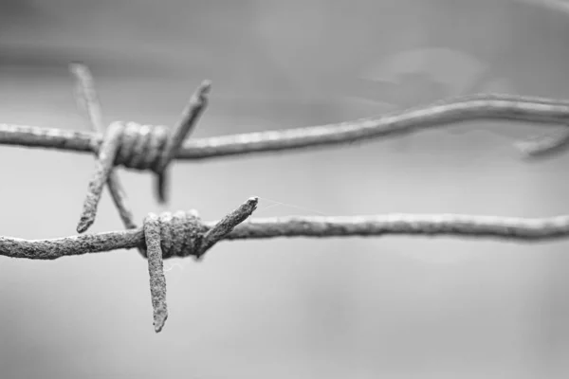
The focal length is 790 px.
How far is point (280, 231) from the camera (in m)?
0.091
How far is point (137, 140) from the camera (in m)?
0.100
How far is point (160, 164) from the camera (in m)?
0.103
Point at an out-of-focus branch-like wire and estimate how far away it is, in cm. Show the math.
Pixel: (98, 126)
Endpoints: (77, 62), (130, 228)
Apparent size = √((130 - 77)² + (228 - 62)²) = 174 px
Physical size ≈ 2.4 cm
Distance = focal length × physical size / apparent size = 790 × 2.4 / 174 = 10.9 cm
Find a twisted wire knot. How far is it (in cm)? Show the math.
Pixel: (139, 154)
Endpoints: (77, 226), (210, 84)
Apparent size = √((210 - 77)² + (226 - 84)²) = 195 px
Physical size ≈ 2.5 cm
Distance = focal length × physical size / apparent size = 790 × 2.5 / 195 = 10.1 cm
